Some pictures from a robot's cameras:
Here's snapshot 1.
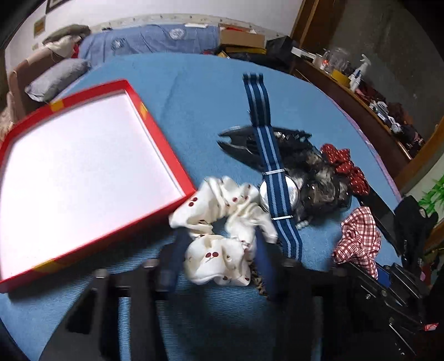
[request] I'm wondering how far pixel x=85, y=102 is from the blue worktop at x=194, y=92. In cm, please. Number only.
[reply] 20.7
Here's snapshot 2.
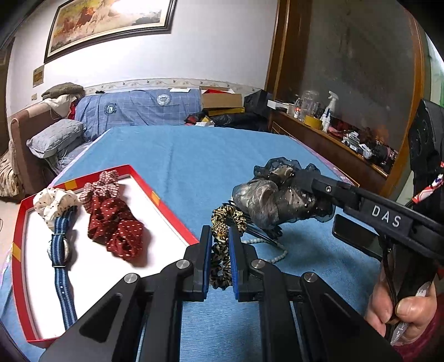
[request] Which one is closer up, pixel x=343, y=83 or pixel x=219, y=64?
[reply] pixel x=343, y=83
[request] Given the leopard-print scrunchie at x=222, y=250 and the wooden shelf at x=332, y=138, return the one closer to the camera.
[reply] leopard-print scrunchie
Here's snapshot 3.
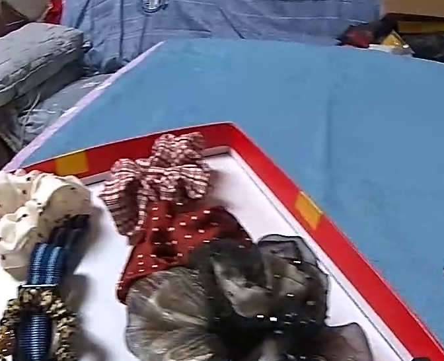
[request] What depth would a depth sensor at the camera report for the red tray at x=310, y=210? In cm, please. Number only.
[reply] 25.3
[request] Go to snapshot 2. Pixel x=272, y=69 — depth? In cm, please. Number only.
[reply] 137.6
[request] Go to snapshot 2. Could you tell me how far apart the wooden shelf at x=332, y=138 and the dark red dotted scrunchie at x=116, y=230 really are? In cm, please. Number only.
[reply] 90.2
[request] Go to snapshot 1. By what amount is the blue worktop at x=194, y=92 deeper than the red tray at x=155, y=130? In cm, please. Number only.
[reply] 11.4
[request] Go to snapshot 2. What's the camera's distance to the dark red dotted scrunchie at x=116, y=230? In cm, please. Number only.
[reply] 18.6
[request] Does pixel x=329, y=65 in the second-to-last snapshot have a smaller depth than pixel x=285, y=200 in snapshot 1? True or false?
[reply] false
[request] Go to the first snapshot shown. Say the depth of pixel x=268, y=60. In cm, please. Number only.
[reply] 103.8
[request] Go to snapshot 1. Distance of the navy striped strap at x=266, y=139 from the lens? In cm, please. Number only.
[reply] 16.1
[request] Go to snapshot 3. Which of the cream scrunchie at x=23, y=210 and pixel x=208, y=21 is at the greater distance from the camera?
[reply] pixel x=208, y=21
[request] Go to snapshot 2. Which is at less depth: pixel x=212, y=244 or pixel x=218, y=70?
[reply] pixel x=212, y=244
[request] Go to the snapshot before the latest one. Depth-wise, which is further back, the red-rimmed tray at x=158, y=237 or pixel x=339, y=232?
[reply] pixel x=339, y=232
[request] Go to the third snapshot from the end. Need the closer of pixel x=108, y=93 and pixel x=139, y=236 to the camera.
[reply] pixel x=139, y=236
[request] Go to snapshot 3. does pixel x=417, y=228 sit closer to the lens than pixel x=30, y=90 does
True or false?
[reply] true
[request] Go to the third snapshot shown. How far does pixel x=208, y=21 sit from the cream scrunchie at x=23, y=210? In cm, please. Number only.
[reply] 156.0
